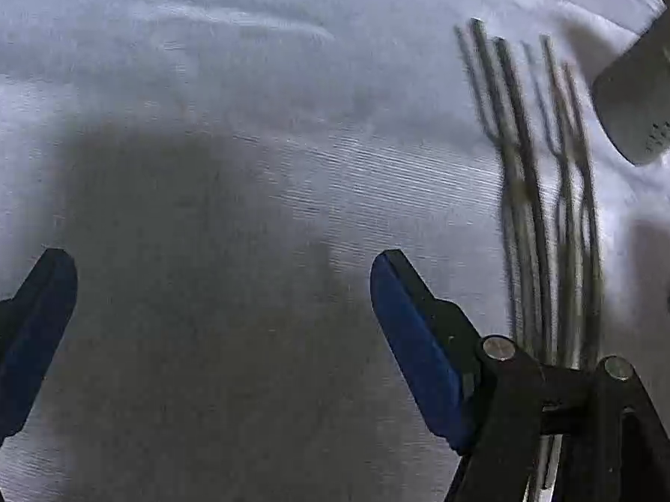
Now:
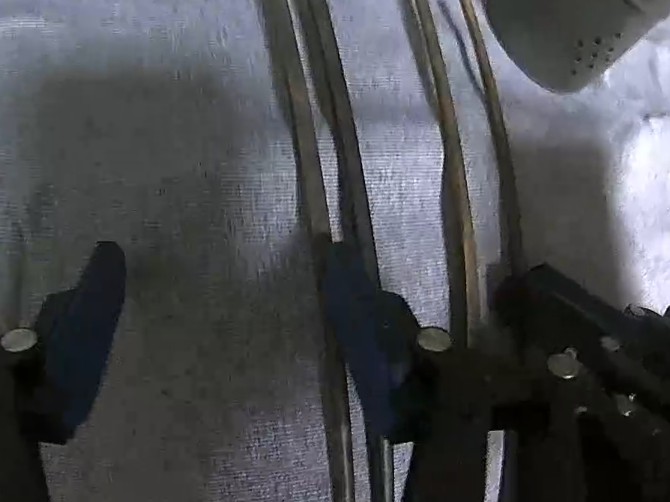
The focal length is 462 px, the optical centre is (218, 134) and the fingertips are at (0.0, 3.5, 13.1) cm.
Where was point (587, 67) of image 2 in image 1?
[656, 144]
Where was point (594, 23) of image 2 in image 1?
[666, 111]
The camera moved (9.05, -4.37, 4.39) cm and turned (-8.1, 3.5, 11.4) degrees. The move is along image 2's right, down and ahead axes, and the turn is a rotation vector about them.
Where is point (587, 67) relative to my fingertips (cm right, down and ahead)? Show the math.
Same point in image 1: (656, 144)
Lens distortion: too large to triangulate
Estimated depth ≈ 15.8 cm
Right of the camera ≈ 16.7 cm
Down from the camera ≈ -3.0 cm
From the fingertips = (right, down, depth) - fingertips = (16.7, -3.0, 15.8) - (0.0, 3.5, 13.1) = (16.7, -6.5, 2.7) cm
Would the fingertips close on that exact spot? no
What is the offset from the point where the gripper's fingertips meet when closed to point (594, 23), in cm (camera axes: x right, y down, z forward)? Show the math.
Same point in image 1: (666, 111)
Lens distortion: too large to triangulate
Estimated depth ≈ 13.8 cm
Right of the camera ≈ 15.4 cm
Down from the camera ≈ -4.5 cm
From the fingertips = (right, down, depth) - fingertips = (15.4, -4.5, 13.8) - (0.0, 3.5, 13.1) = (15.4, -8.0, 0.7) cm
Would the fingertips close on that exact spot? no
